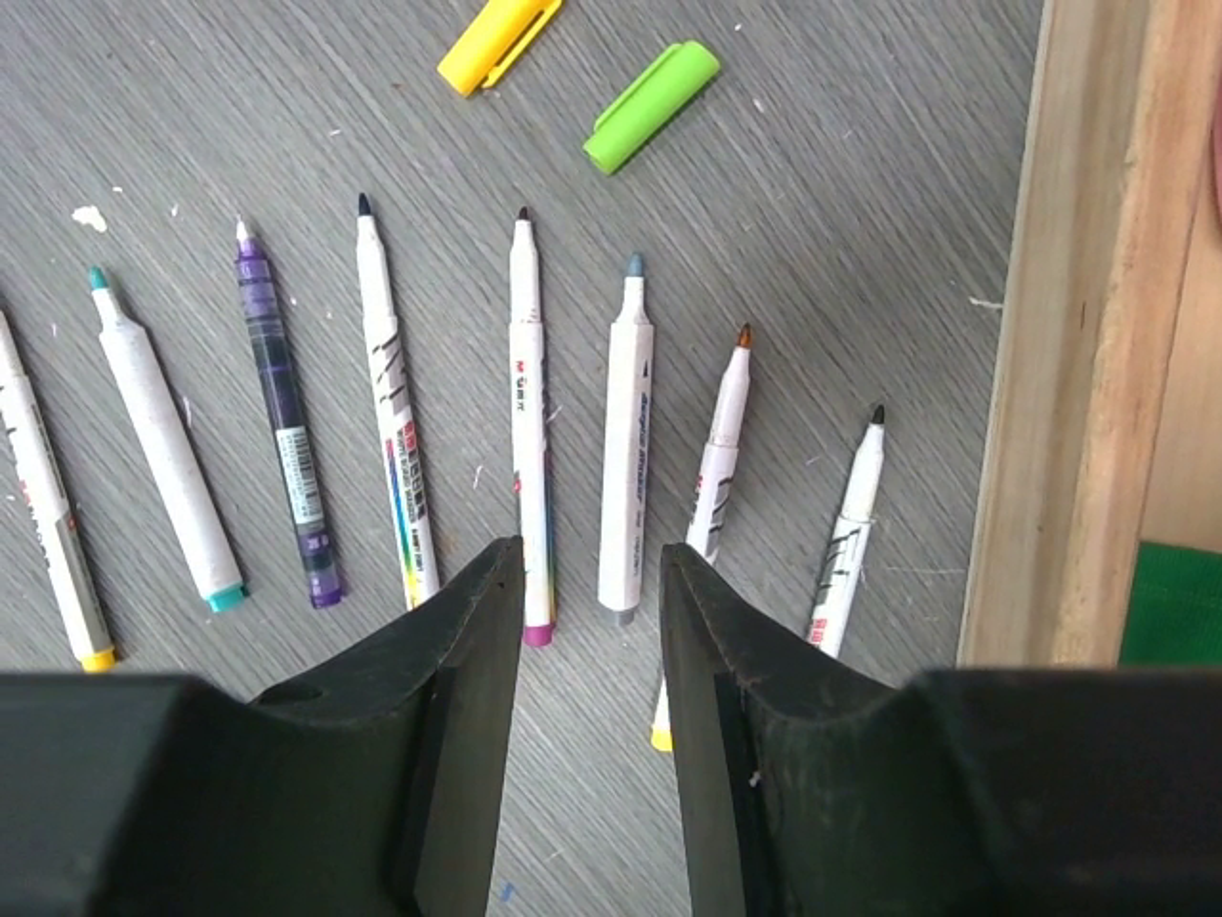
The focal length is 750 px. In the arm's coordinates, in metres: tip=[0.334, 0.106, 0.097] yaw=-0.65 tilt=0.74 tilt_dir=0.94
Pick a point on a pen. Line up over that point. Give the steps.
Pen: pixel (264, 325)
Going straight down, the gripper lands at: (598, 490)
Gap right in the image ~ -0.100 m
Gap up in the image ~ 0.049 m
Image right, in the arm's axes = (cos(yaw), sin(yaw)) = (cos(-0.65), sin(-0.65)) = (0.796, -0.605)
Image up, in the arm's axes = (-sin(yaw), cos(yaw)) = (0.605, 0.796)
Move = gap right * image right + gap up * image up = -0.100 * (0.796, -0.605) + 0.049 * (0.605, 0.796) = (-0.050, 0.100) m
New position = tip + move = (0.334, 0.106) + (-0.050, 0.100) = (0.284, 0.206) m
Distance to move = sqrt((-0.050)**2 + 0.100**2) = 0.112 m
Lined up already (within 0.02 m)? 0.112 >= 0.02, so no
